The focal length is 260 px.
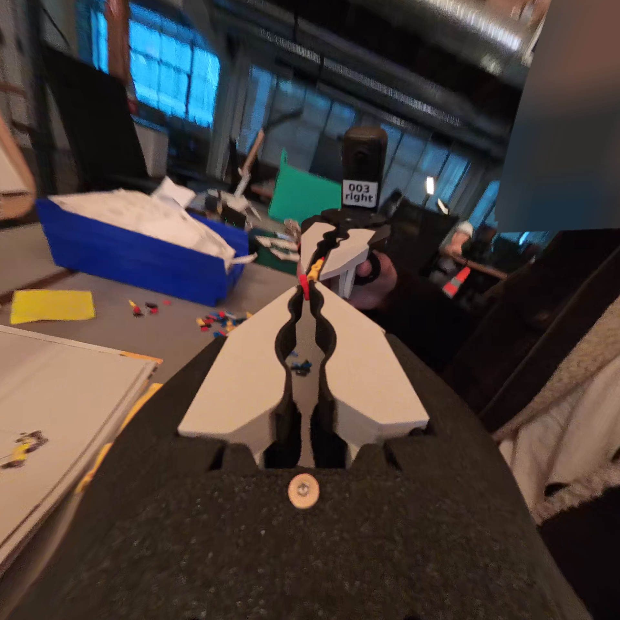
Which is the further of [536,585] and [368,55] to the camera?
[368,55]

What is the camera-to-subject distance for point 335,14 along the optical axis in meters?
3.659

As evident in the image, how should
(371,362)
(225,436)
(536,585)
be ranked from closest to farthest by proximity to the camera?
(536,585) → (225,436) → (371,362)

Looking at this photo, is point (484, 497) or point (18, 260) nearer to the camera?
point (484, 497)

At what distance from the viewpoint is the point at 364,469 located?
2.22 inches

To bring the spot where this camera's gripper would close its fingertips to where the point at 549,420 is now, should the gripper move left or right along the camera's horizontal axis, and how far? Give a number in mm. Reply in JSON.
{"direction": "right", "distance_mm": 233}

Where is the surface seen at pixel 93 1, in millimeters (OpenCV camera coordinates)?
(-3222, -4597, 3871)

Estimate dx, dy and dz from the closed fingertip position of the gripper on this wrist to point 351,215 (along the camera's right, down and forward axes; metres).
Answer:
(0.047, -0.092, 0.141)

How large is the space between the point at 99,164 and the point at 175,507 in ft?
4.559

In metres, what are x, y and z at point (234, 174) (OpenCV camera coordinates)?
(-0.842, -1.510, 2.906)

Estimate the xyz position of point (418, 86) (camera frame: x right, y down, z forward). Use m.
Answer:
(1.695, -3.504, 4.070)

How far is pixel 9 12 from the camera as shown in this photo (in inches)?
120.29

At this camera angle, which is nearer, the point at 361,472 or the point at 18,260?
the point at 361,472

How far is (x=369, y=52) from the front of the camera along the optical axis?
12.889 ft

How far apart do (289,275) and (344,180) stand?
0.474m

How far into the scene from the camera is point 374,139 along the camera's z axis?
0.824ft

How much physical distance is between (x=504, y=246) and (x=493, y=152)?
2.112 metres

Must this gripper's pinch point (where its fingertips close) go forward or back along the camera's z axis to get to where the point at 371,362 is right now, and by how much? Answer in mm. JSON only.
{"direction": "back", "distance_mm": 69}

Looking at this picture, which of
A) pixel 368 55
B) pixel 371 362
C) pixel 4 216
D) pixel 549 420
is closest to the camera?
pixel 371 362

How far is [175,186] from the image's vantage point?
0.566 m

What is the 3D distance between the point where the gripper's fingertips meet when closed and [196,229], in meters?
0.429

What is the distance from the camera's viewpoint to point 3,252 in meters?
0.417

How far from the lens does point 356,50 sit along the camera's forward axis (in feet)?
12.896

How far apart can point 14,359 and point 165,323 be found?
0.516 ft

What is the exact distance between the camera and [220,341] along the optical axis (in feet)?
0.303

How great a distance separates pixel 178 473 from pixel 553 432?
33.5cm

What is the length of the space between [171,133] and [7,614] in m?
6.477
